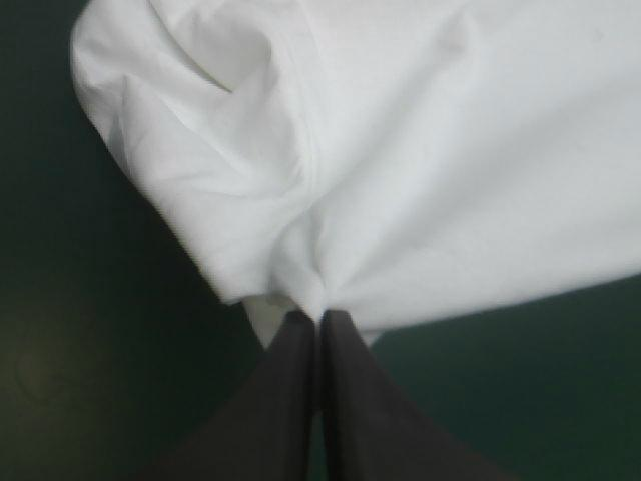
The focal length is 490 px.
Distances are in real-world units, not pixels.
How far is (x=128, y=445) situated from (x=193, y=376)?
4.3 centimetres

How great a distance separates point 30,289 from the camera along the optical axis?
0.236 meters

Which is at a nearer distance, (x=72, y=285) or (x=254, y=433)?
(x=254, y=433)

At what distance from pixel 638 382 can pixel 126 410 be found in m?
0.257

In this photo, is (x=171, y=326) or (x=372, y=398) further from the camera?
(x=171, y=326)

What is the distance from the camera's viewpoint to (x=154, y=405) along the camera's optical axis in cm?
24.0

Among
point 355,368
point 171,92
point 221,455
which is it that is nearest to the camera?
point 221,455

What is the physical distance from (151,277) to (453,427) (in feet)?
0.538

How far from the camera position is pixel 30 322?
23.5 centimetres

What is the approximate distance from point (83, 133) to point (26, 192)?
0.038m

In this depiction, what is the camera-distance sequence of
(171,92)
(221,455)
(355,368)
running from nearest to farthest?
(221,455), (355,368), (171,92)

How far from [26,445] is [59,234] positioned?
0.098 metres

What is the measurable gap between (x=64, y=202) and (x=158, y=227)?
1.78 inches

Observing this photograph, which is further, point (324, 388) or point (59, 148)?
point (59, 148)

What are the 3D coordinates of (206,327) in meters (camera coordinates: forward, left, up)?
(0.244, 0.054, -0.055)

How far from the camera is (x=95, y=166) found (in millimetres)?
243

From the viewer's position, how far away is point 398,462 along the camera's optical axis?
0.062 m

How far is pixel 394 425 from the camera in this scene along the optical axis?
7.2 cm

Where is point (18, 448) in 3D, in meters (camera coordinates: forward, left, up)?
(0.231, 0.137, -0.107)

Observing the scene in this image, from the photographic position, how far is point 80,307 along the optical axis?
0.239m

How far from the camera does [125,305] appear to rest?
242 millimetres

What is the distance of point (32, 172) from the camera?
0.239m

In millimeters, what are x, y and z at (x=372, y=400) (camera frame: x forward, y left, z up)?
(79, -9, -29)
